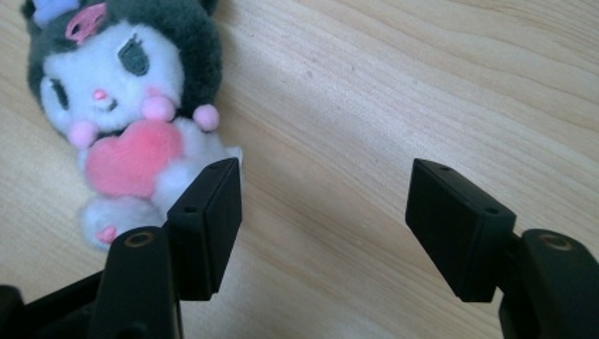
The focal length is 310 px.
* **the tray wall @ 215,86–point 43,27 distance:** not found
